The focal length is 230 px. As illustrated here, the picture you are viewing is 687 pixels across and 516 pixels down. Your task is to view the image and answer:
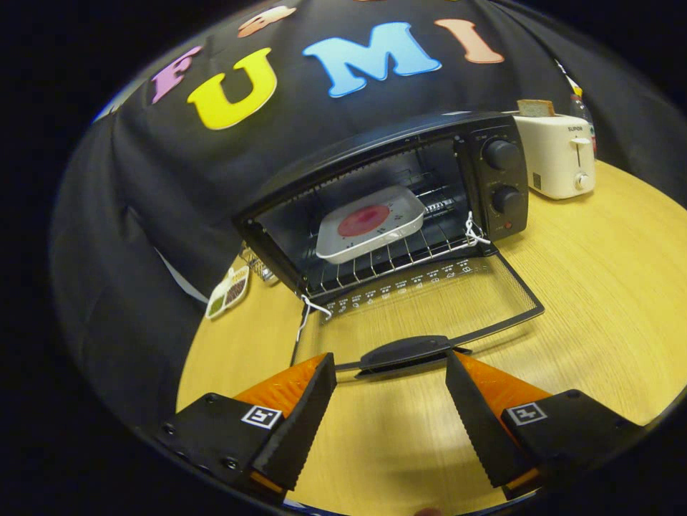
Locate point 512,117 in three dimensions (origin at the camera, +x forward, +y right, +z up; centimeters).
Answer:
(14.2, 15.9, 17.0)

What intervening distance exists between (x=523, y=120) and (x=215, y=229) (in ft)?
3.014

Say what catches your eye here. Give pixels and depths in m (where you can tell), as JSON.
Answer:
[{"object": "white square plate", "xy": [371, 228]}, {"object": "black toaster oven", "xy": [431, 186]}, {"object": "cream toaster", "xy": [562, 153], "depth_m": 0.173}, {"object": "bread slice", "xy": [536, 108]}, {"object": "small compartment dish", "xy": [228, 292]}]

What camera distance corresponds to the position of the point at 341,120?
0.546m

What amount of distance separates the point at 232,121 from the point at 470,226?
0.739 metres

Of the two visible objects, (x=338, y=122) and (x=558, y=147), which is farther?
(x=338, y=122)

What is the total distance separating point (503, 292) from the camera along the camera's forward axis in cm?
20.0

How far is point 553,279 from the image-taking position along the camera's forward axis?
16.5 centimetres

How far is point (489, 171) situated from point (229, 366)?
1.665 feet

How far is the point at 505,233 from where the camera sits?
233 mm

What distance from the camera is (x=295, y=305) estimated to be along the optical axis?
0.376m

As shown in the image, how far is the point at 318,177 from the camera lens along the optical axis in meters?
0.208

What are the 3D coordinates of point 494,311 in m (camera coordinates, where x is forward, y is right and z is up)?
(0.190, 0.150, -0.063)

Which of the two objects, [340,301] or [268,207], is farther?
[340,301]

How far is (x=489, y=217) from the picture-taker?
22.4 cm

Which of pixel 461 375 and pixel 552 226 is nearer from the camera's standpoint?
pixel 461 375

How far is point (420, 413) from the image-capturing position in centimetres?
15.0

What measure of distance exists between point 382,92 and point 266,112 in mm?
341
